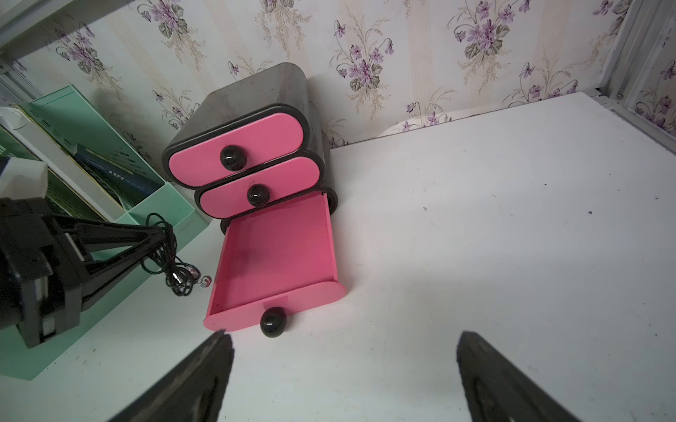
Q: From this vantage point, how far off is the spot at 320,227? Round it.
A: 37 centimetres
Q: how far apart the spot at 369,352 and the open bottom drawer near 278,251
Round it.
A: 19 centimetres
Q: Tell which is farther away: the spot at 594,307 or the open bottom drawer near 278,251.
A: the open bottom drawer near 278,251
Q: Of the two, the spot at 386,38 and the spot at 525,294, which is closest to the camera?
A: the spot at 525,294
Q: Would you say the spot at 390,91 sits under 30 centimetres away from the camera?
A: no
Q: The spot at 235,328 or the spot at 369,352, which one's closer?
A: the spot at 369,352
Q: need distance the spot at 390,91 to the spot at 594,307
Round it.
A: 44 centimetres
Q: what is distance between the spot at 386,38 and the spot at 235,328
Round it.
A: 52 centimetres
